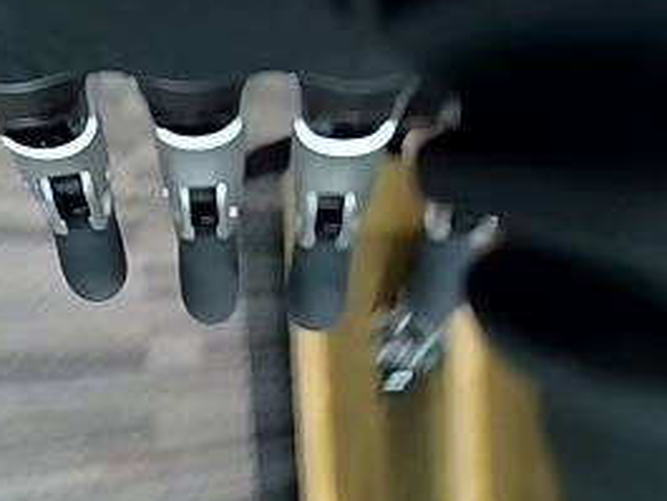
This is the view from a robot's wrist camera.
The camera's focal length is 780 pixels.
Operator: Range to the surface at (494,222)?
A) 7 cm B) 3 cm C) 5 cm
Robot: A
Operator: What is the distance between the camera and the surface at (343,41)?
A) 4 cm B) 8 cm
Robot: B
Operator: Tell me the distance between the camera and the surface at (592,260).
A) 6 cm B) 3 cm C) 2 cm D) 4 cm
Robot: A
